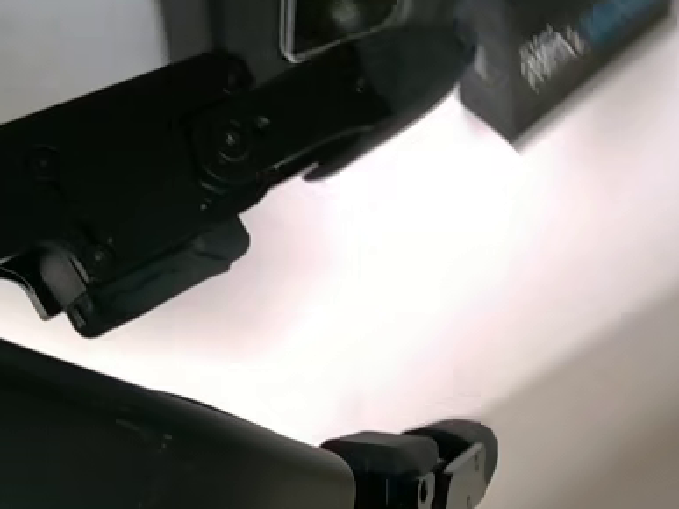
The camera is separated from the spot at 313,213 by 302 mm.
The camera is separated from the spot at 481,97 by 301 mm.
The camera is separated from the spot at 618,476 by 777 mm.
The camera is separated from the spot at 555,388 by 657 mm.
The camera is separated from the spot at 58,43 by 189 mm.
The camera is separated from the spot at 206,387 by 340 mm.
